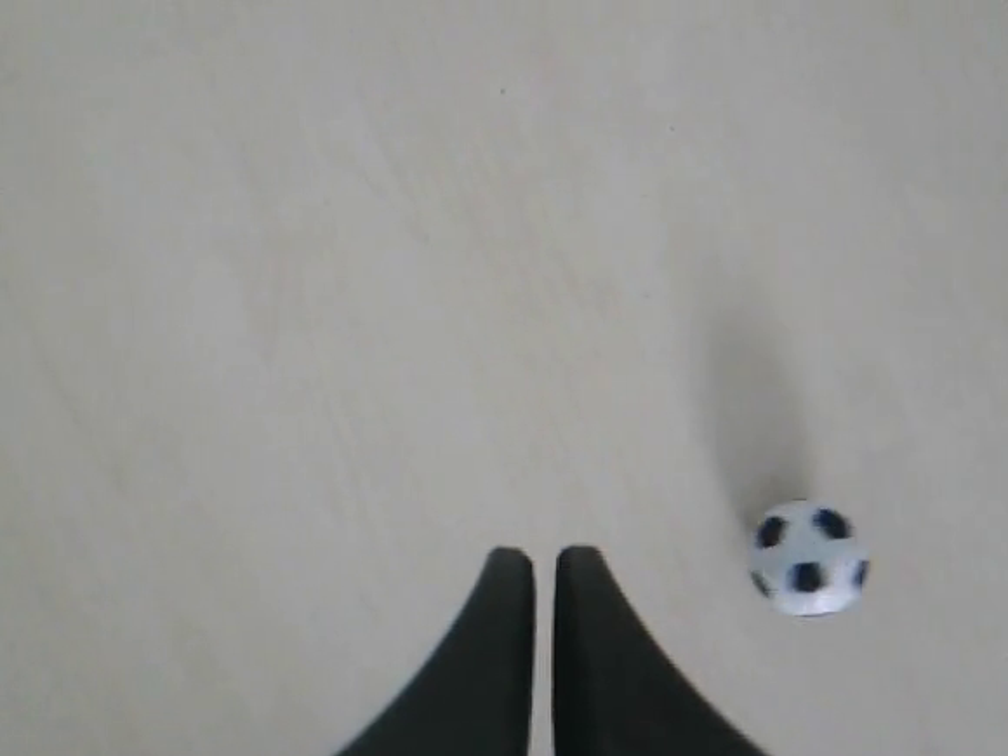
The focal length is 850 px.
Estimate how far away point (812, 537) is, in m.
0.270
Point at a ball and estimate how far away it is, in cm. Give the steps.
Position in the image: (810, 558)
Endpoints: (749, 552), (868, 565)
Apparent size = √((868 − 749)² + (565 − 552)²) = 120 px
Actual size ≈ 3.7 cm
Depth = focal length × actual size / apparent size = 850 × 3.7 / 120 = 26.2 cm
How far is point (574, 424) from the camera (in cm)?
27.9
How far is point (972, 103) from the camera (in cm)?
28.4
